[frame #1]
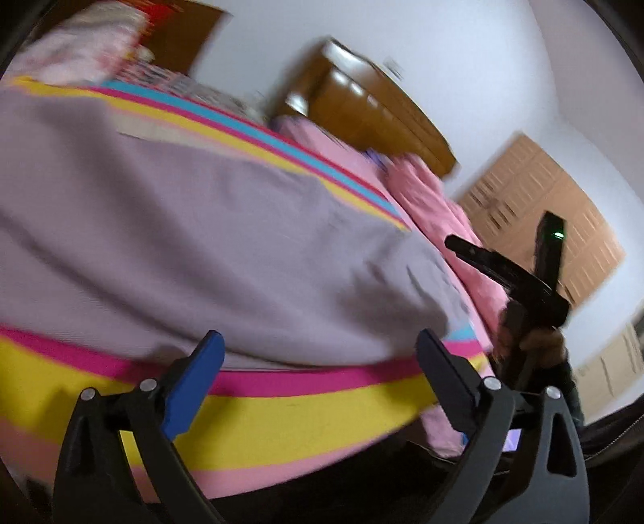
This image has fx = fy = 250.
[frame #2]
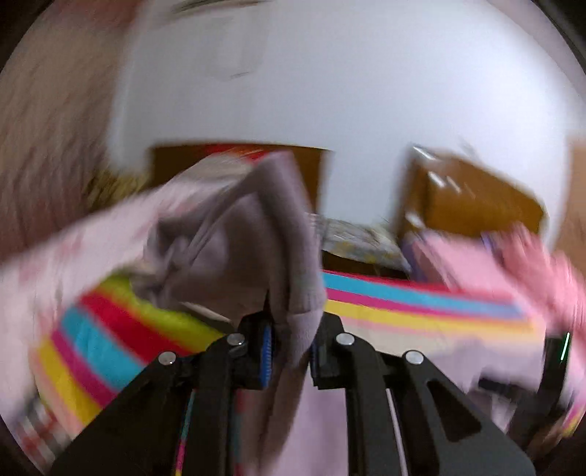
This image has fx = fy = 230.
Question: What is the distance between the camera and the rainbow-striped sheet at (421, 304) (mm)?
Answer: around 426 mm

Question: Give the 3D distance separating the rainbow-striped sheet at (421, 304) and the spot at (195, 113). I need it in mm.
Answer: around 1831 mm

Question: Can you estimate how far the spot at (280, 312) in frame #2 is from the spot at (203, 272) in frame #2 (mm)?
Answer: around 51 mm

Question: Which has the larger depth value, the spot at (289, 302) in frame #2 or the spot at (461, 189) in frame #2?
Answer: the spot at (461, 189) in frame #2

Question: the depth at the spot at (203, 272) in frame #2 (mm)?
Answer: around 113 mm

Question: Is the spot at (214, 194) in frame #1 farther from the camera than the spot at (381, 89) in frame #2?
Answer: no

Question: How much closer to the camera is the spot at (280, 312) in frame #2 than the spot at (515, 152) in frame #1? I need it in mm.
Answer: 2016 mm

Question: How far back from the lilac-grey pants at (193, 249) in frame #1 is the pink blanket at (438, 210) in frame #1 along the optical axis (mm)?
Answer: around 1029 mm

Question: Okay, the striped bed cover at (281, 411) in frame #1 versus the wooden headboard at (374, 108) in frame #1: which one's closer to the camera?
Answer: the striped bed cover

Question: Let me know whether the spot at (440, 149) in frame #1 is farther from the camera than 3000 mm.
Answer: no

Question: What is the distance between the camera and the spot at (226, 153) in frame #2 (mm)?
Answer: around 1357 mm

